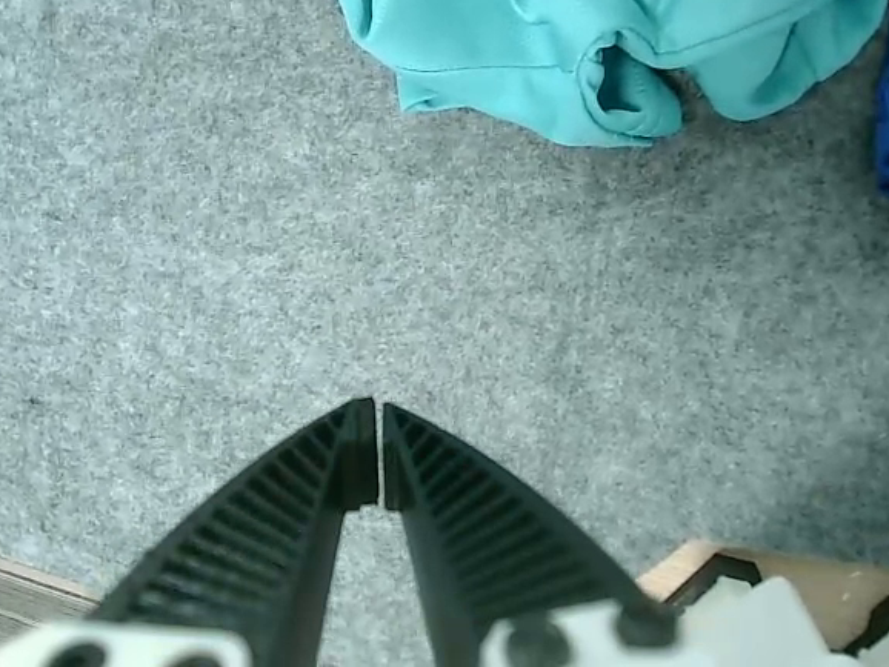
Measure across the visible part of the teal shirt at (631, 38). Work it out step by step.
Physical size: about 14.8 cm
Edge pixels: (352, 38), (871, 38)
Size in the image = 871 - 352 = 519 px
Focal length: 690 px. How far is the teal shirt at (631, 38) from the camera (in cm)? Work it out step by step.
Distance from the camera = focal length * physical size / size in the image = 690 * 14.8 / 519 = 19.7 cm
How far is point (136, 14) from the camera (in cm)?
26.5
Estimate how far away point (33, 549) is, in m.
0.31
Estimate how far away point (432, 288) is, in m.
0.25
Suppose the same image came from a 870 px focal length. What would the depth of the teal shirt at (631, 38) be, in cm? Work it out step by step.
Distance from the camera = focal length * physical size / size in the image = 870 * 14.8 / 519 = 24.8 cm
